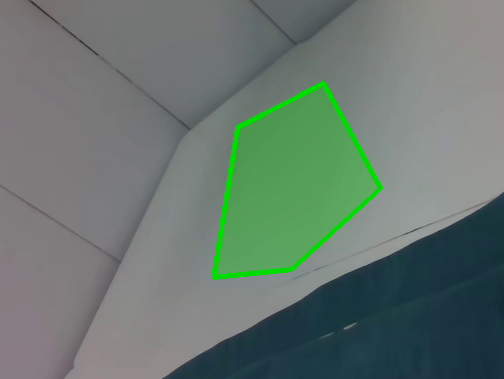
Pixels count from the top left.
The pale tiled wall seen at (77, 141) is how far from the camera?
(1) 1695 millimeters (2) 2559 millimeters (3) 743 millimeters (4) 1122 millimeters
(4)
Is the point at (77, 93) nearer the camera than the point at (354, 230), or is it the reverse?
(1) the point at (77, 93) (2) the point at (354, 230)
(2)
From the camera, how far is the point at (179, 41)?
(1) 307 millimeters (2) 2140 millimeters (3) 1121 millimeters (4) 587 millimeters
(3)
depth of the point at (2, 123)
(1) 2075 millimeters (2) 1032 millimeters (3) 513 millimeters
(2)
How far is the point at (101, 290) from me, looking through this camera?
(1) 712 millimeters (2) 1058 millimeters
(2)
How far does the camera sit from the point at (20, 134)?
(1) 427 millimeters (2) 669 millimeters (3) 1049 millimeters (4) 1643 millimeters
(3)
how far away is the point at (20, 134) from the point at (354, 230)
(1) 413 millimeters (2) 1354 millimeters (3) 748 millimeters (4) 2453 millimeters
(3)
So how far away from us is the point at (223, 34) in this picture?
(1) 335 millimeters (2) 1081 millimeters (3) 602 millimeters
(2)
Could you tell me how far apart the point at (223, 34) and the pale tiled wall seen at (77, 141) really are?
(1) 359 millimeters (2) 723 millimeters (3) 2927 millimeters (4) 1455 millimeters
(1)
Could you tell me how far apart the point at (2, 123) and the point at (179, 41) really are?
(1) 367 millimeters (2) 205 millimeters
(1)
